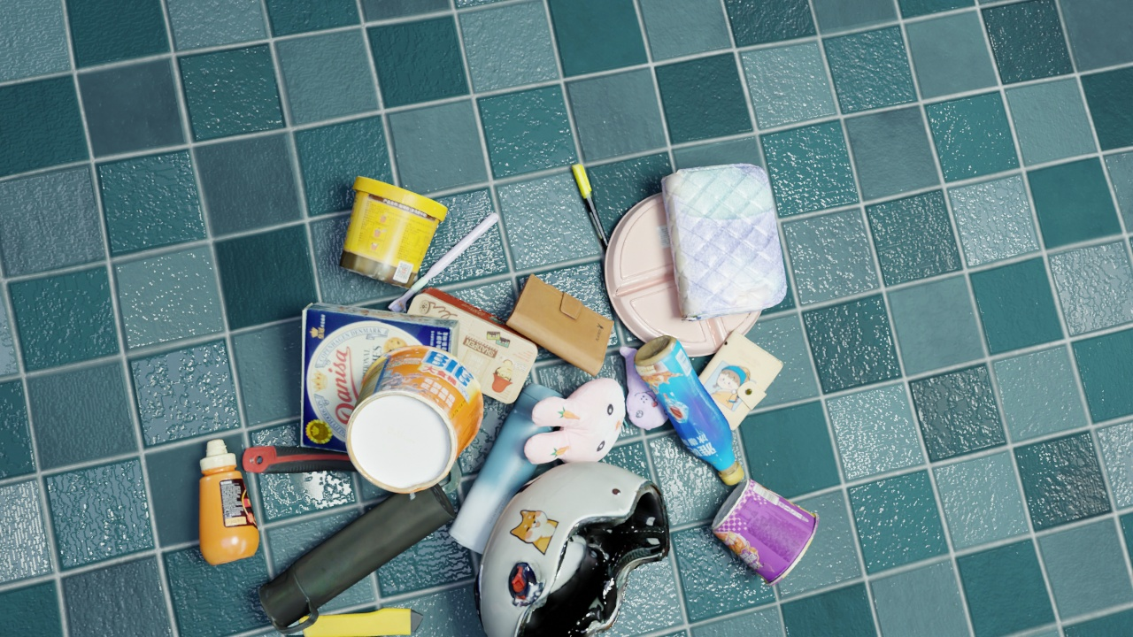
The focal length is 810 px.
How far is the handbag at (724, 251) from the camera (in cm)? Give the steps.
Opposite edges: (712, 165), (736, 313)
True size parallel to the image plane ≈ 19.3 cm
Size in the image = √((736 − 712)² + (313 − 165)²) = 150 px
Depth = focal length × true size / size in the image = 810 × 19.3 / 150 = 104.2 cm
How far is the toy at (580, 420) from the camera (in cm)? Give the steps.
Opposite edges: (531, 418), (624, 418)
True size parallel to the image plane ≈ 11.6 cm
Size in the image = 624 − 531 = 93 px
Depth = focal length × true size / size in the image = 810 × 11.6 / 93 = 101.0 cm
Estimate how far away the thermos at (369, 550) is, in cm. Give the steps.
Opposite edges: (266, 615), (443, 490)
True size parallel to the image plane ≈ 26.2 cm
Size in the image = √((443 − 266)² + (615 − 490)²) = 217 px
Depth = focal length × true size / size in the image = 810 × 26.2 / 217 = 97.8 cm
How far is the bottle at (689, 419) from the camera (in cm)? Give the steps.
Opposite edges: (648, 341), (735, 484)
True size parallel to the image plane ≈ 21.4 cm
Size in the image = √((735 − 648)² + (484 − 341)²) = 167 px
Depth = focal length × true size / size in the image = 810 × 21.4 / 167 = 103.8 cm
